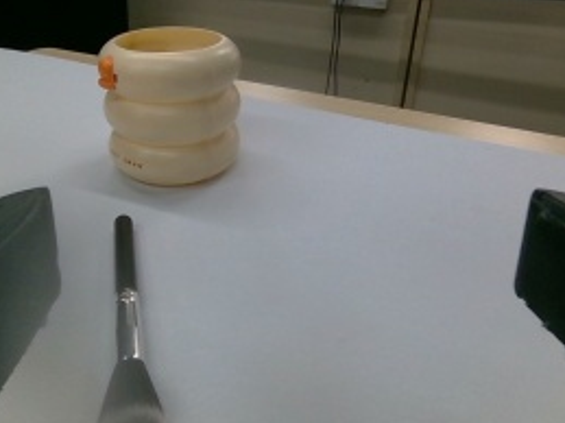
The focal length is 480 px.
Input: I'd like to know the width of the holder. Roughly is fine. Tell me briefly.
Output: 9 cm wide.
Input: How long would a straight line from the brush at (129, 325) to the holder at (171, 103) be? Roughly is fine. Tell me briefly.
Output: Best guess: 15 cm.
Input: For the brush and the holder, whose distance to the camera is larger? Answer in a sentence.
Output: That would be the holder.
